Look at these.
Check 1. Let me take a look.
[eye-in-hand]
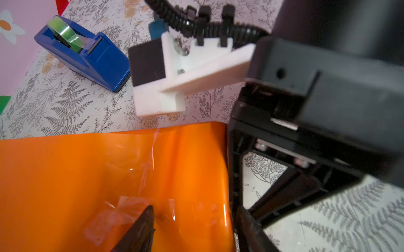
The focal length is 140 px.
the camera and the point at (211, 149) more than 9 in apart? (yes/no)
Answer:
No.
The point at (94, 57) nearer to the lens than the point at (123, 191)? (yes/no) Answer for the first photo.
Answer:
No.
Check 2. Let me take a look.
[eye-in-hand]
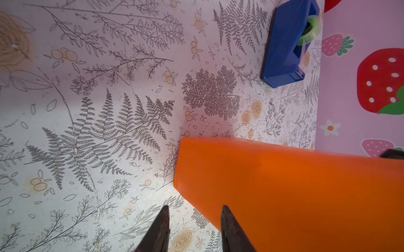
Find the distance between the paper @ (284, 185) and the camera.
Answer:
It's about 3.9 in away.
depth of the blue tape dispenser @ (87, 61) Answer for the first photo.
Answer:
Approximately 7.8 in.
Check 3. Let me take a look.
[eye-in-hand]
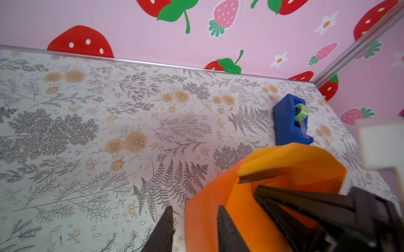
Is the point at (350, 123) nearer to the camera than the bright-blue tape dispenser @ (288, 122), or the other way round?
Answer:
The bright-blue tape dispenser @ (288, 122).
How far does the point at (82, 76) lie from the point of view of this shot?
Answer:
13.7 in from the camera.
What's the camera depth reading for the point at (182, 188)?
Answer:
Roughly 11.1 in from the viewpoint.
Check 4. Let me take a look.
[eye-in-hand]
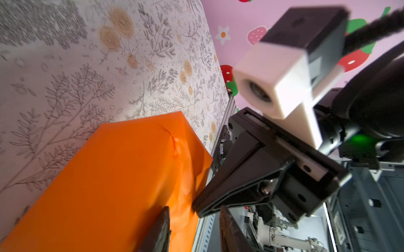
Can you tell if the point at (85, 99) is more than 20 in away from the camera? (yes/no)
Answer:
No.
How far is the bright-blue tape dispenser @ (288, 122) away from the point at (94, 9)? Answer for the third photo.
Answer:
The distance is about 21.6 in.
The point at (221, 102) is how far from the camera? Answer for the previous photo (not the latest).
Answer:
Looks like 16.8 in.
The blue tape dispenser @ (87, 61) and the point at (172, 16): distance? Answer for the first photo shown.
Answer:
Approximately 6.9 in.
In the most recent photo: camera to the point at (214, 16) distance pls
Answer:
Looks like 21.1 in.
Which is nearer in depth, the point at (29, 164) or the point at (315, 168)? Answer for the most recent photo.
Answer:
the point at (315, 168)
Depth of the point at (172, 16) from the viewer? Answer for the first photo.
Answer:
Approximately 3.5 in.
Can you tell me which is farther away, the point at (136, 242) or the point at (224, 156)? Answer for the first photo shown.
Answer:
The point at (224, 156) is more distant.
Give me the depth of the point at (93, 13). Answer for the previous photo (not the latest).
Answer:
Approximately 13.2 in.
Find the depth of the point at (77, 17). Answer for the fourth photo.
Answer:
Roughly 6.8 in.
